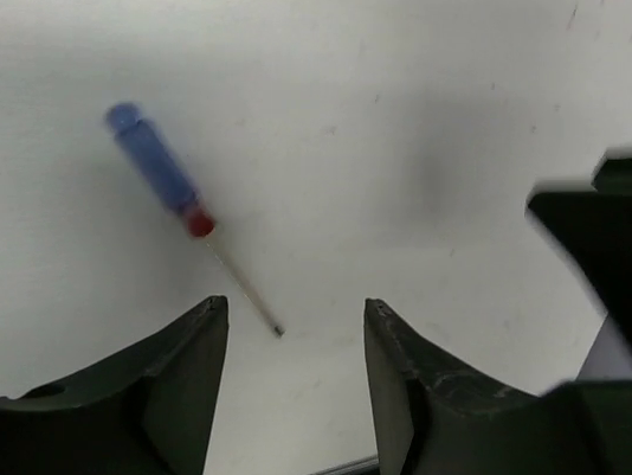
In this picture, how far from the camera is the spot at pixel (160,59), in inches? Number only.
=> 8.1
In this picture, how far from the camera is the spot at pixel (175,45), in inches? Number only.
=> 8.1
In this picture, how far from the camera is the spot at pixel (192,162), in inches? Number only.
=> 9.1
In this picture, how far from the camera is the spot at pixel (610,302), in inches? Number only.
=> 5.6
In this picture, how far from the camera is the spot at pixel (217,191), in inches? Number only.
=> 9.6
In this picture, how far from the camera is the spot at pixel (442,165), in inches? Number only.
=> 11.6
